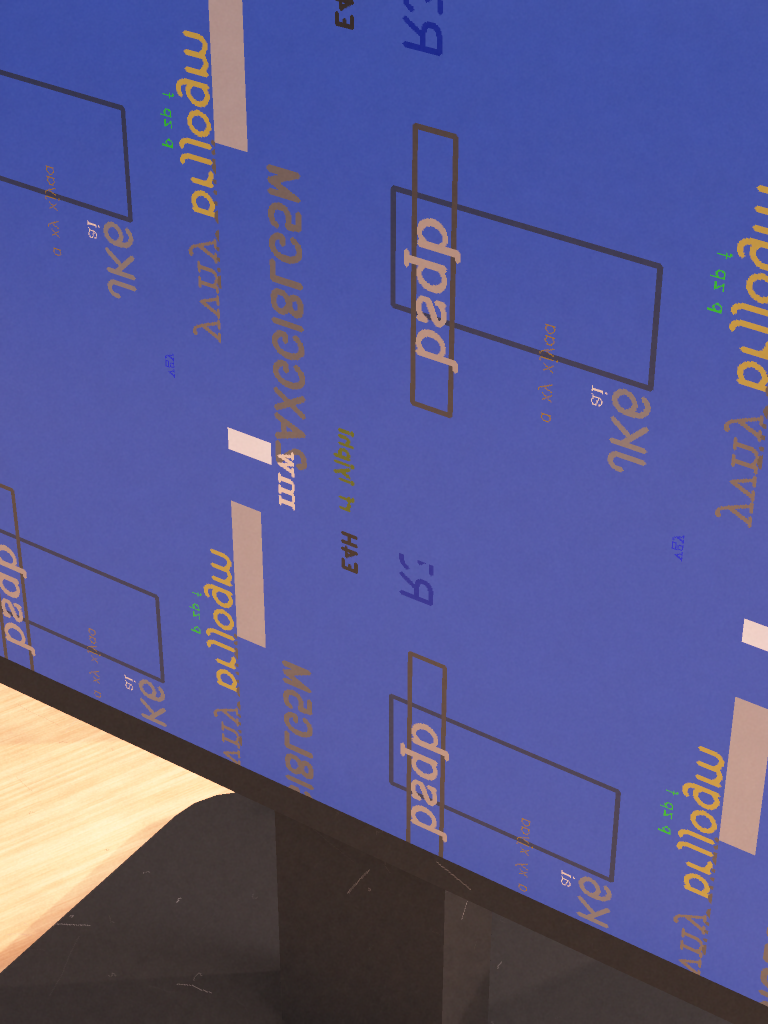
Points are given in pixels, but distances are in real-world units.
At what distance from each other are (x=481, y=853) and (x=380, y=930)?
6.7cm

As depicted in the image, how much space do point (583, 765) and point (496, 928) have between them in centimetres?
18.2

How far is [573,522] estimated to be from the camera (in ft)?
1.564

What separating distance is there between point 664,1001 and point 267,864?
0.133m

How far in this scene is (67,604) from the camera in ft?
1.948

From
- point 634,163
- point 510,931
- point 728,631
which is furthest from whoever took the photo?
point 510,931

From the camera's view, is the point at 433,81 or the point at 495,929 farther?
the point at 495,929

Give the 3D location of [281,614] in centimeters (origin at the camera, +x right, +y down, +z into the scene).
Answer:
(-2.5, 2.5, 54.6)

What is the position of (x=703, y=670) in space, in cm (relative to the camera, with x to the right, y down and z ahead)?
(6.9, 3.4, 47.6)

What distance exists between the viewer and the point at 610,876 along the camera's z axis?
1.716 ft

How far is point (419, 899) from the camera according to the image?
584 millimetres

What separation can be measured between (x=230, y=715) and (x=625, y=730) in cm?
12.3

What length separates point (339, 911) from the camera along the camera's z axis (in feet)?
1.990

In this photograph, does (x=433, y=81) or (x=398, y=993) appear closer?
(x=433, y=81)

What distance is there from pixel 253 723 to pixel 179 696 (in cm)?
2.5

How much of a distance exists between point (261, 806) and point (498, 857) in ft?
0.637

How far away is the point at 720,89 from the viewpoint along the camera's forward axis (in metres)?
0.406

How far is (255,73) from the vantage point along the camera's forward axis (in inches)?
18.41

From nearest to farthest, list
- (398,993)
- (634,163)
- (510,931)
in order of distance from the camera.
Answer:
(634,163), (398,993), (510,931)

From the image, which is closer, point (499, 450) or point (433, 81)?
point (433, 81)

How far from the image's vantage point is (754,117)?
0.405 metres

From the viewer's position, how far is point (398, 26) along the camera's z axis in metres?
0.441

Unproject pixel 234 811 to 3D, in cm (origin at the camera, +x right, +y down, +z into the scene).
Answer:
(-4.9, 9.8, 72.2)
